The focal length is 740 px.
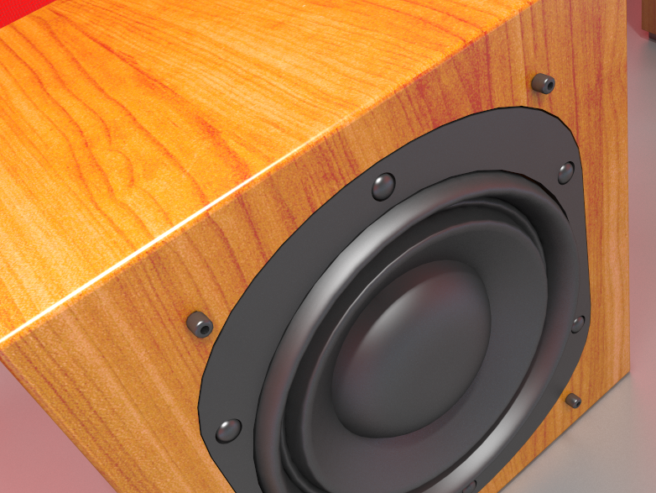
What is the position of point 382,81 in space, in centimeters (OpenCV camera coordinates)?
(2, -8, 34)

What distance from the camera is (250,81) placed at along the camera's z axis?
0.38m

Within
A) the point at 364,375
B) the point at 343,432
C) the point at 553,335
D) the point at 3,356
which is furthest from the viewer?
the point at 553,335

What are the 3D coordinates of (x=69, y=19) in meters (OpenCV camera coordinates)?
(-0.18, -0.16, 0.53)

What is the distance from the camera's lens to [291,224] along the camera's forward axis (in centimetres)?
33

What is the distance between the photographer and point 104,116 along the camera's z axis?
0.40 m

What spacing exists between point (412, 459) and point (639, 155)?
49cm

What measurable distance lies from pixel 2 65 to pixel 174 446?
0.30 metres

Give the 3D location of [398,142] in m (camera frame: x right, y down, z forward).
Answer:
(0.03, -0.05, 0.35)

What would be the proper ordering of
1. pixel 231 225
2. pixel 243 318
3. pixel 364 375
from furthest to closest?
pixel 364 375, pixel 243 318, pixel 231 225

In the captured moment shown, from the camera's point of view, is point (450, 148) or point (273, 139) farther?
point (450, 148)

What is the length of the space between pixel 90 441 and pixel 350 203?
0.16 meters

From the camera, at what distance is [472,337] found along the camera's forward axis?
446 mm

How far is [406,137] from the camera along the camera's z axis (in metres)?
0.35

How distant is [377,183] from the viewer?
353mm

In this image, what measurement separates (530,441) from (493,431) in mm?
54

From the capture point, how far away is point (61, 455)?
0.72 metres

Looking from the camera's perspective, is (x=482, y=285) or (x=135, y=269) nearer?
(x=135, y=269)

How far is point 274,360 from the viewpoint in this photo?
363mm

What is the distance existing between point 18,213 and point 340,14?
20cm

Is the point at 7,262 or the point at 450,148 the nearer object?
the point at 7,262

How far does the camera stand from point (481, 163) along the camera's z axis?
39 centimetres
